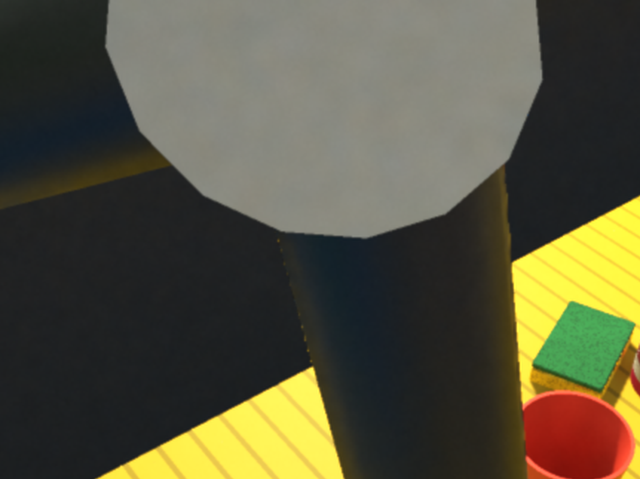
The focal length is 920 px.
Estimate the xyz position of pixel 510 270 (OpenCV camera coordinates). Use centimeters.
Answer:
(6.6, 1.1, 31.4)

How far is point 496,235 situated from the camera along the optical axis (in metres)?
0.289

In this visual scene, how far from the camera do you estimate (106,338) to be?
42.69 inches

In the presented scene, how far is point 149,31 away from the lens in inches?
8.66

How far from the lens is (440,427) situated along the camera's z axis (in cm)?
31.4

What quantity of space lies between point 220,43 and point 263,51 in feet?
0.033

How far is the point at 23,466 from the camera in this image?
1.105 metres

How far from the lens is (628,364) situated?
2.768 ft

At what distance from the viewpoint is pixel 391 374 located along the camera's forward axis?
300 mm

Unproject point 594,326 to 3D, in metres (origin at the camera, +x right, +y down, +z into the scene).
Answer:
(0.261, 0.083, 0.851)

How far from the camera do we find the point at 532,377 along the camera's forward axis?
0.823 metres

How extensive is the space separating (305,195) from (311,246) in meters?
0.040
